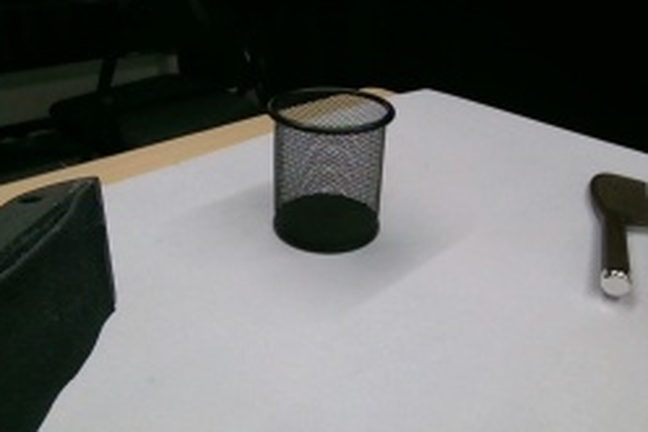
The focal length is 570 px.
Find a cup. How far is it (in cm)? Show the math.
Position in the image: (339, 212)
Endpoints: (331, 89), (331, 251)
Apparent size = 251 − 89 = 162 px
True size ≈ 12.5 cm
Distance from the camera = focal length × true size ÷ apparent size = 570 × 12.5 ÷ 162 = 44.0 cm
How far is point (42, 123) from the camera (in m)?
2.07
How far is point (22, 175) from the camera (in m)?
1.85
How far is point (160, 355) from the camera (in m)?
0.32
